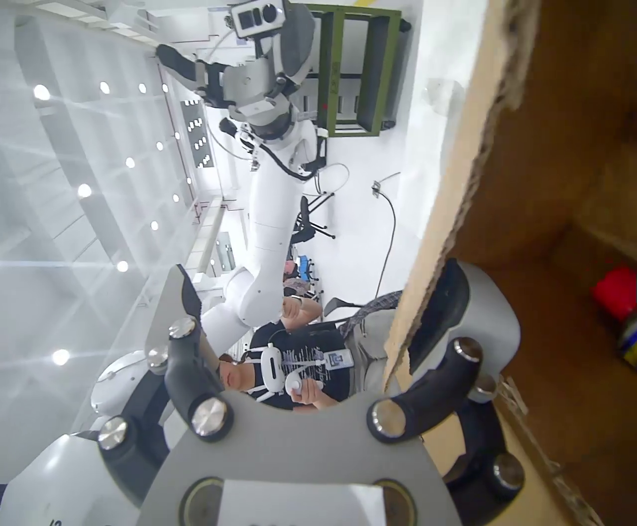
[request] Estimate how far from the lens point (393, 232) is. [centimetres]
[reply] 169.6 cm.
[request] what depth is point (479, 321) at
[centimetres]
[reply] 7.2 cm.
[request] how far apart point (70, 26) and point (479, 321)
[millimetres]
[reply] 6781 mm.
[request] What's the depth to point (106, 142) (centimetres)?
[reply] 431.5 cm.
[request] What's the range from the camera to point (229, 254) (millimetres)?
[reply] 6479 mm.
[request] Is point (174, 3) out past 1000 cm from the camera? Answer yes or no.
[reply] No.
